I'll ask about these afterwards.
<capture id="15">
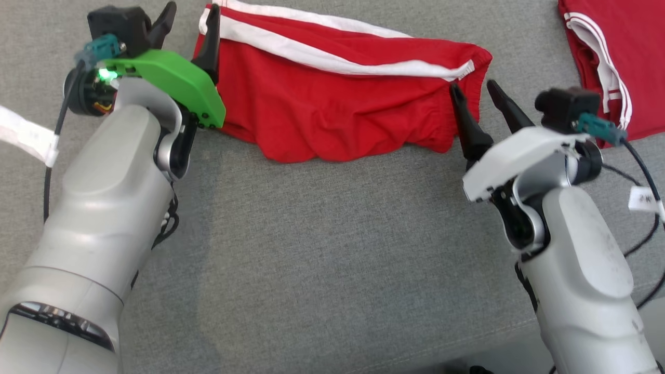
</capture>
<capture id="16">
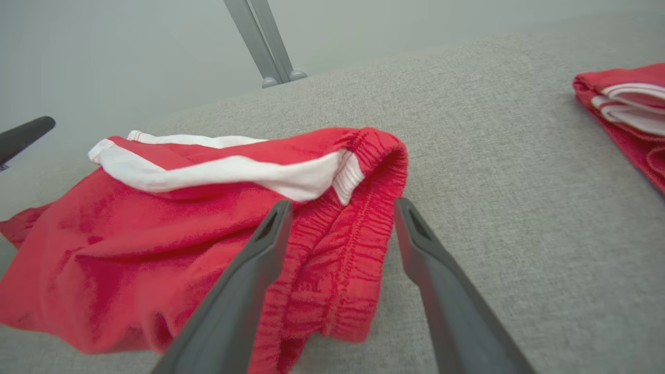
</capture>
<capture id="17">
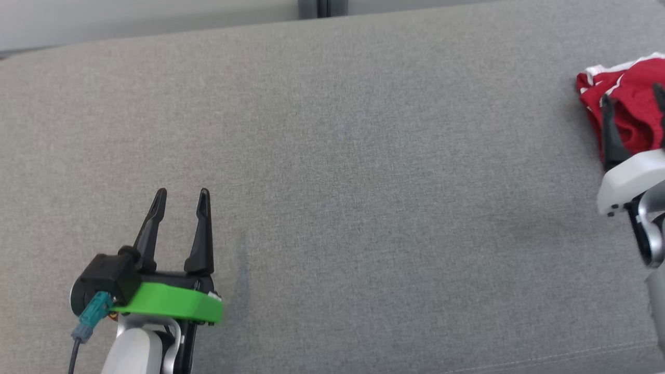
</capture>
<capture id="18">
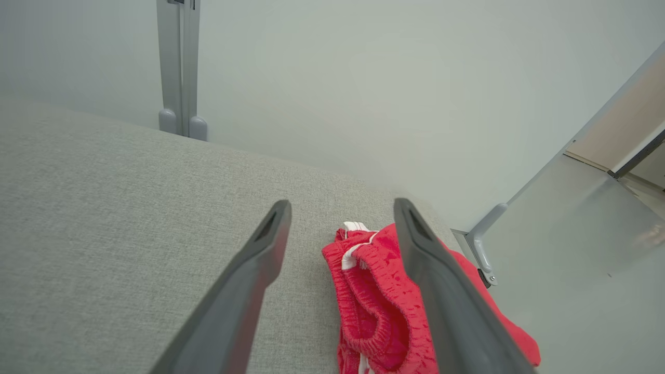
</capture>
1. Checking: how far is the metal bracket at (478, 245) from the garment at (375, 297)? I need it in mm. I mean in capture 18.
869 millimeters
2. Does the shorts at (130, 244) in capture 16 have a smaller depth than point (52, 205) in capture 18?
Yes
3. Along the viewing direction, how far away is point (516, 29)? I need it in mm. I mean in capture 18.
512 millimeters
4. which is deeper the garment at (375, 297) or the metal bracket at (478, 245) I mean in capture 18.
The metal bracket
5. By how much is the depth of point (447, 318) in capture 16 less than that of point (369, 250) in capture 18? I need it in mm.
135 millimeters
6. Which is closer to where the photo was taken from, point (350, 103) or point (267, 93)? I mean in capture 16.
Point (350, 103)
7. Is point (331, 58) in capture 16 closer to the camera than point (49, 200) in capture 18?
No
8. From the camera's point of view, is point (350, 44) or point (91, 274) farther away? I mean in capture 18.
Point (350, 44)
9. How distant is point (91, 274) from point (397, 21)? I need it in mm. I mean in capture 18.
591 millimeters
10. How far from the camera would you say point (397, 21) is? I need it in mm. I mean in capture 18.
500 millimeters
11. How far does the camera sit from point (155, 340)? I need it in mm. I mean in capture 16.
104 millimeters
